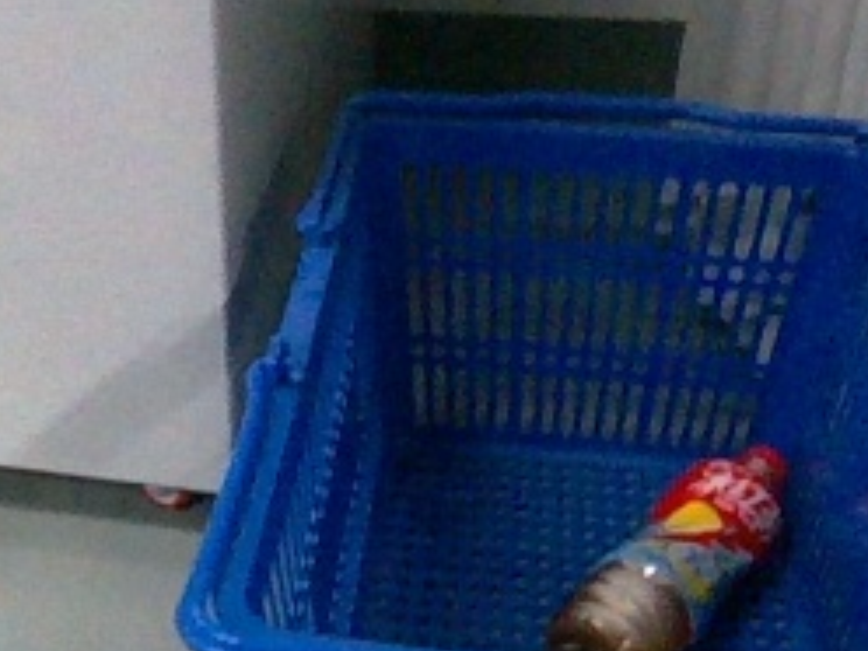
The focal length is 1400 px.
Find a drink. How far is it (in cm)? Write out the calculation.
Position in the image: (673, 558)
Edges: (637, 533), (723, 600)
Span in pixels = √((723 − 637)² + (600 − 533)²) = 109 px
True span ≈ 5.6 cm
Depth = focal length × true span / span in pixels = 1400 × 5.6 / 109 = 71.9 cm
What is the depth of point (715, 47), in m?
1.121
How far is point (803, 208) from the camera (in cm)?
78.6
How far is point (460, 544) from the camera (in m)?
0.834
